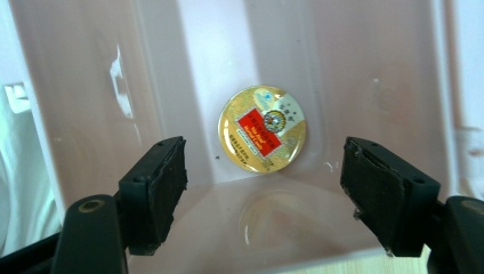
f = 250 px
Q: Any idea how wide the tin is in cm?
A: 6.8 centimetres
